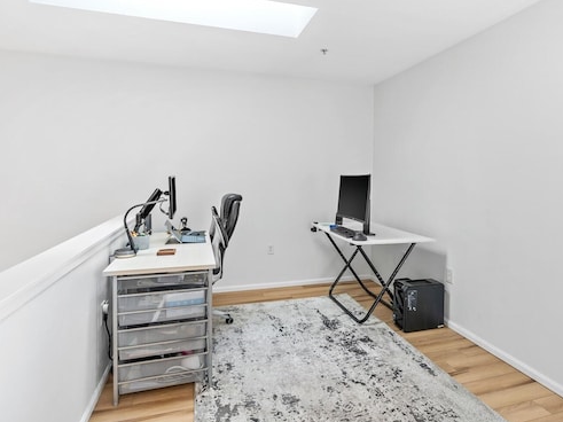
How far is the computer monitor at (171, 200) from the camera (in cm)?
291.6
